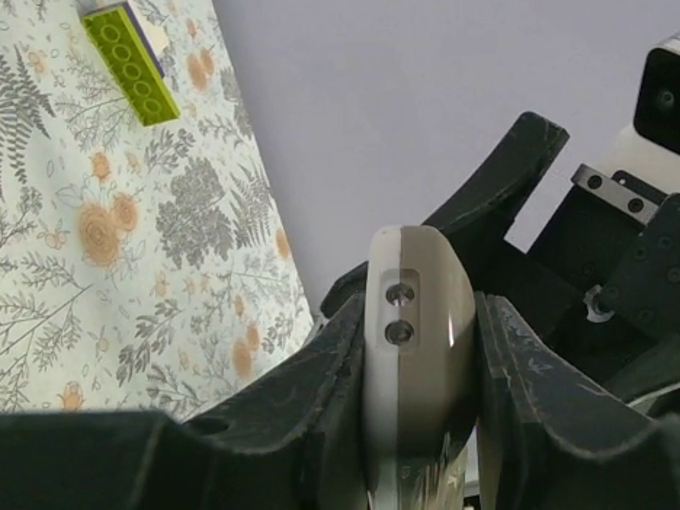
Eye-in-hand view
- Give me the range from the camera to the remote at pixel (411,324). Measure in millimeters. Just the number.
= 114
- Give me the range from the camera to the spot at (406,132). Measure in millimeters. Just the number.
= 801
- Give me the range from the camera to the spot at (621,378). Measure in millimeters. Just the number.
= 169
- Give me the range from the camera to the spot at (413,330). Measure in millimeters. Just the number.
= 113
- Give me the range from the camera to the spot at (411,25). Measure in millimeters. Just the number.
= 759
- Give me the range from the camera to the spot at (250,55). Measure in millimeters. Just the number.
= 808
